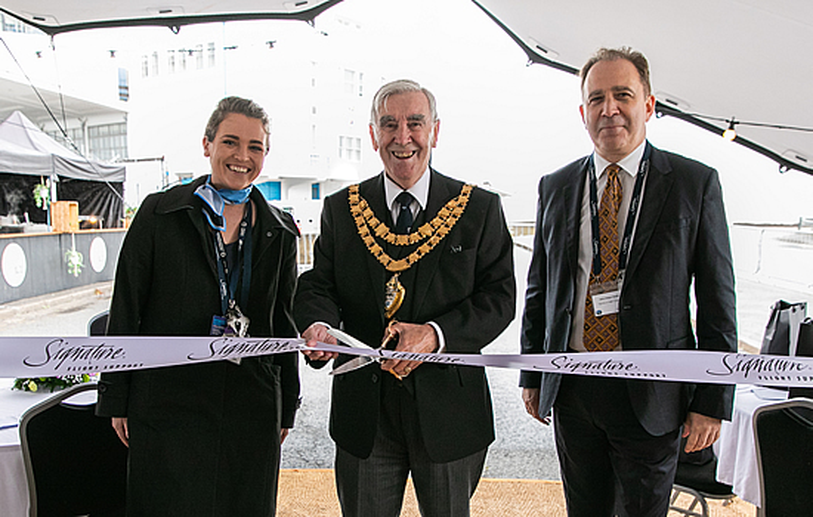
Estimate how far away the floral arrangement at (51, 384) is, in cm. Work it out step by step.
Endpoints: (12, 386), (90, 381)
Real span ≈ 35.4 cm
Span in the image = √((90 − 12)² + (386 − 381)²) = 78 px
Focal length ≈ 520 px
Distance = focal length × real span / span in the image = 520 × 35.4 / 78 = 236.0 cm
